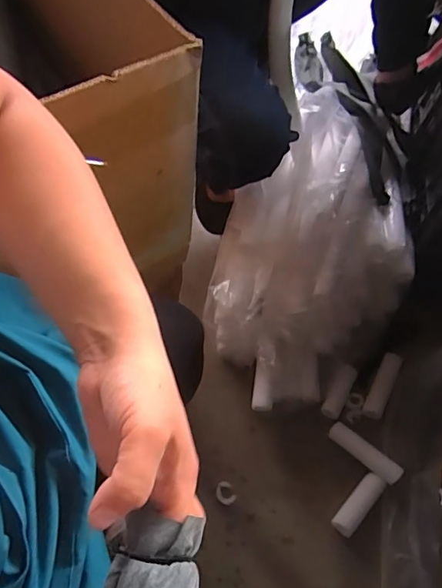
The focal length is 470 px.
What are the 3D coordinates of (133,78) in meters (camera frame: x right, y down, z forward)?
(-0.087, -0.201, 0.466)

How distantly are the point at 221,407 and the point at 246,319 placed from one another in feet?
0.71

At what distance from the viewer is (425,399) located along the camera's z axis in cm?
104.4

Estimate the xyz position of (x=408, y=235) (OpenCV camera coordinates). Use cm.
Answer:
(41.1, -12.0, 112.6)

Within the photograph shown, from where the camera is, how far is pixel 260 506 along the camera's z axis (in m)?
0.98

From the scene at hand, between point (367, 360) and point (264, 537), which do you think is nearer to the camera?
point (264, 537)

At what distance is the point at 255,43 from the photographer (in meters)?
1.06

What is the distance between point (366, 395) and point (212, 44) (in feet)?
2.64

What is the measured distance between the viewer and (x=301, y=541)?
0.95 meters

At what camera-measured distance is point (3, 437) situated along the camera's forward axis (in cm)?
36.0

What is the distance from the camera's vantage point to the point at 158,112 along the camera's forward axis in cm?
51.7

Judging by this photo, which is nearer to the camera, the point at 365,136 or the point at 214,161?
the point at 214,161

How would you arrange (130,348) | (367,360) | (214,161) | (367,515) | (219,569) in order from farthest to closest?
(367,360) > (367,515) > (219,569) > (214,161) > (130,348)

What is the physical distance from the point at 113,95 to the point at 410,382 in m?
0.91

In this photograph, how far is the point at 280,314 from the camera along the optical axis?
40.56 inches

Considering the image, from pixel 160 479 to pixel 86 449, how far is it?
0.506 feet

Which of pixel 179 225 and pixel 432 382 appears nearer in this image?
pixel 179 225

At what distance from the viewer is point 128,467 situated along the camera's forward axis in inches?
8.37

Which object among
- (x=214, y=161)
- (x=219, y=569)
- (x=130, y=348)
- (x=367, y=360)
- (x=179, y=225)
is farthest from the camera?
(x=367, y=360)

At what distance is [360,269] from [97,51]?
683 mm

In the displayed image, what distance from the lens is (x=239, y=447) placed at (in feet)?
3.37

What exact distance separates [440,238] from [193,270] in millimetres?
613

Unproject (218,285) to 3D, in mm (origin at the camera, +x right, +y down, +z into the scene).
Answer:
(-12, -11, 1067)
